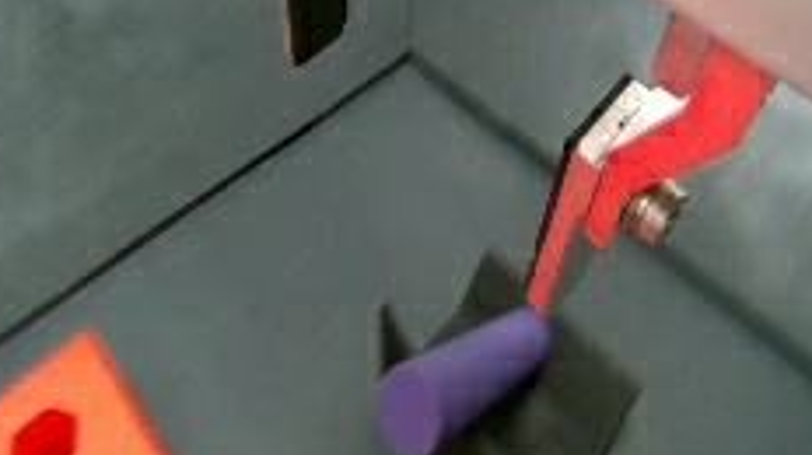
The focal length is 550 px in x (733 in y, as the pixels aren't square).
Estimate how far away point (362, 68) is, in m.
0.536
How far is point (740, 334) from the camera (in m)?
0.392
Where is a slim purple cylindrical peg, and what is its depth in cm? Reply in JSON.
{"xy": [428, 400], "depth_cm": 23.5}
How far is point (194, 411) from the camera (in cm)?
36.2
